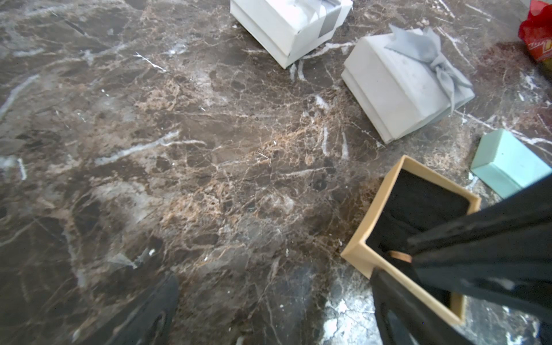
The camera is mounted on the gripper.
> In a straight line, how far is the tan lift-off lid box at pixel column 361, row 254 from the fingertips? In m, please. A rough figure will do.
0.05 m
